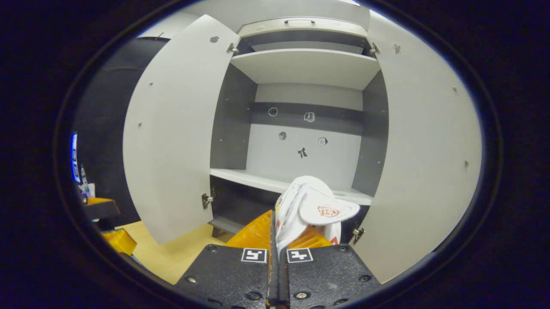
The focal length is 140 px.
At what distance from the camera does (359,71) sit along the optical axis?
31.6 centimetres

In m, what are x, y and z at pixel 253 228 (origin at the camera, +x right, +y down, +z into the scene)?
(-0.021, 0.070, 0.106)

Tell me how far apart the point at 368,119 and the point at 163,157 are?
2.042 feet

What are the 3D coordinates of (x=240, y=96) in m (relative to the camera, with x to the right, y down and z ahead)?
(-0.143, -0.280, 0.487)

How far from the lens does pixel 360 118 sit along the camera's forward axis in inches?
18.78

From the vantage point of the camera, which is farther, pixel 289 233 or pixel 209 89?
pixel 209 89

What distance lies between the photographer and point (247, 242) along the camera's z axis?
0.082 metres

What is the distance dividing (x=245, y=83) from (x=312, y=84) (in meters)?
0.294

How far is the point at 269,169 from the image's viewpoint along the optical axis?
62.1 centimetres

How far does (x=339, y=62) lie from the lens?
0.996 ft

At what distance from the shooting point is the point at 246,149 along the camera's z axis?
62.4cm

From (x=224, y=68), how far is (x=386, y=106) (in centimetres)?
50.3

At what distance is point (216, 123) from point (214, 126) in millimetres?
16

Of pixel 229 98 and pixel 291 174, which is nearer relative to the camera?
pixel 229 98

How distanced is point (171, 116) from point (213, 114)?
15.2 cm

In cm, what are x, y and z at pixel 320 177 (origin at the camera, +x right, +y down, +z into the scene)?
(18.7, 9.6, 55.5)

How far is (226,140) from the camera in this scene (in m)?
0.462

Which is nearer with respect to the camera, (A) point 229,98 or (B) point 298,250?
(B) point 298,250

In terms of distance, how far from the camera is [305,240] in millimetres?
86

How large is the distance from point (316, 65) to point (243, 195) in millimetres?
699

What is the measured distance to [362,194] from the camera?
327 millimetres

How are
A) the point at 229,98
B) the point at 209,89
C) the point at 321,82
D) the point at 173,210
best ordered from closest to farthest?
the point at 173,210 → the point at 209,89 → the point at 229,98 → the point at 321,82

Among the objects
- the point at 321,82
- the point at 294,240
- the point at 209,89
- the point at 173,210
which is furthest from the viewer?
the point at 321,82
